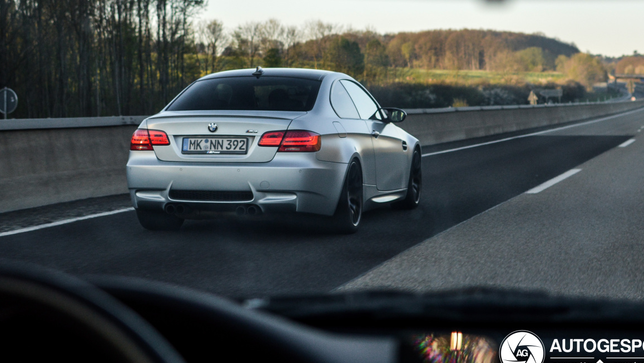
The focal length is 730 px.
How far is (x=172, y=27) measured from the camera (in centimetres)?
4099

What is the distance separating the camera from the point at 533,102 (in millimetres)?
55038

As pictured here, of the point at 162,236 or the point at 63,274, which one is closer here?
the point at 63,274

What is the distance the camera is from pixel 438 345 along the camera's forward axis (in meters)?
2.21

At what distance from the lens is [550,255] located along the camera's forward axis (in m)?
5.96

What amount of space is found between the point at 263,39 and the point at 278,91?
172 ft

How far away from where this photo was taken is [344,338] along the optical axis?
1888 millimetres

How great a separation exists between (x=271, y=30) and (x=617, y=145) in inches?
1624

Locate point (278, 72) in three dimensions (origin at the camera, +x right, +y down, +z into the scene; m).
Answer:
(-0.43, -1.07, 7.19)

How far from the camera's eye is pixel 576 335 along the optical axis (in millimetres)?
2334

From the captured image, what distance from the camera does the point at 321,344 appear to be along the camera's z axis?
62.1 inches

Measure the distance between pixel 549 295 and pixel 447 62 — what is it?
32.7m

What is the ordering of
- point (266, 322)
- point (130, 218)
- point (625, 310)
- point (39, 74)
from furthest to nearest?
point (39, 74) > point (130, 218) > point (625, 310) > point (266, 322)

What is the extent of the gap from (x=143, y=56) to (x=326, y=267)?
37.1m

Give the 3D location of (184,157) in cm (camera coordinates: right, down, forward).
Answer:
(-118, -20, 630)

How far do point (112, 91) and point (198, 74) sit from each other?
6147 mm

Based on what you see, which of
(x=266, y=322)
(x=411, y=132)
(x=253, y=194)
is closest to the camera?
(x=266, y=322)

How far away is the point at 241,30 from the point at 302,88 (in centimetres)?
5096

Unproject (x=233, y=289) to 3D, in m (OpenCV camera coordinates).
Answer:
(-0.58, 0.70, 4.77)

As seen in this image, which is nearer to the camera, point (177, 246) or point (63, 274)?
point (63, 274)

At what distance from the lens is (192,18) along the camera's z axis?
40844 millimetres

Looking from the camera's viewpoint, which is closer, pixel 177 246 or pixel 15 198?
pixel 177 246

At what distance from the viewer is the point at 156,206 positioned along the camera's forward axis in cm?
639
